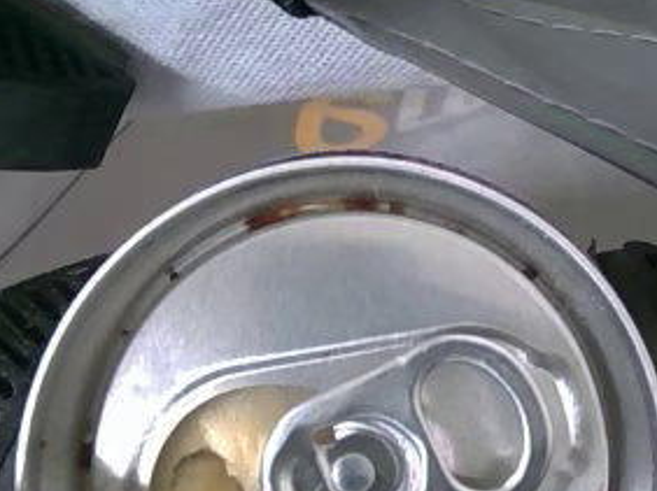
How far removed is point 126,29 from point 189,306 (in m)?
0.101

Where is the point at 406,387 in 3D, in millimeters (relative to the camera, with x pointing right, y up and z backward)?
(7, -12, -80)

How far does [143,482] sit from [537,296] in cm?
3.8

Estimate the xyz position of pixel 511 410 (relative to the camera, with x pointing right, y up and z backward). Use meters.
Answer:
(0.016, -0.014, -0.079)

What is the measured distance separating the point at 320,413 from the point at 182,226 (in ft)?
0.069

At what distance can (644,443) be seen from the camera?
78 mm

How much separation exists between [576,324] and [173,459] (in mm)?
37

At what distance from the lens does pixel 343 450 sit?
80mm

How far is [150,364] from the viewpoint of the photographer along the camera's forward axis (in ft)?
0.280

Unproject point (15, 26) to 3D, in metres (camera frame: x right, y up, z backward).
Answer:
(-0.054, 0.038, -0.164)

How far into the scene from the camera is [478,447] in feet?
0.259

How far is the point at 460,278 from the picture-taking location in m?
0.082

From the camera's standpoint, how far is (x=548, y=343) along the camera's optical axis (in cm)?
8.0

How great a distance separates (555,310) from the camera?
8.1 cm

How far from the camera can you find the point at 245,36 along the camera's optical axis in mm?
171

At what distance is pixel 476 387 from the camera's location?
0.261 ft
